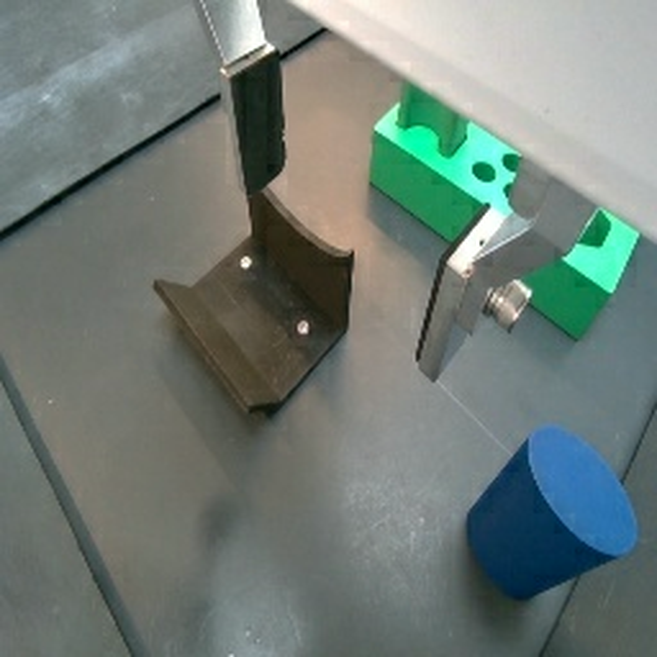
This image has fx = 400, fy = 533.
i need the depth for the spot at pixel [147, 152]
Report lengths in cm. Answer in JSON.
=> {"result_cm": 45.0}
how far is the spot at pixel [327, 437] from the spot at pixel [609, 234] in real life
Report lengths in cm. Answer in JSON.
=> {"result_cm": 26.4}
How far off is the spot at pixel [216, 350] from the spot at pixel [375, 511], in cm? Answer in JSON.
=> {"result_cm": 14.6}
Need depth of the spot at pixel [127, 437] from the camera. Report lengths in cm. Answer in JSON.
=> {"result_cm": 30.3}
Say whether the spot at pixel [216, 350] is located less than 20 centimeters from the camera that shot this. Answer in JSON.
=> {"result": false}
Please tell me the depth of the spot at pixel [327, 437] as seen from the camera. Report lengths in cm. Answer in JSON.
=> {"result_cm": 30.5}
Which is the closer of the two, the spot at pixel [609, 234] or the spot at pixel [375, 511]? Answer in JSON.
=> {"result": "spot at pixel [375, 511]"}
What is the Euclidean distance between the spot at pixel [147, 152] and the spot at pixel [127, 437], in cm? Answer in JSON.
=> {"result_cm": 26.2}
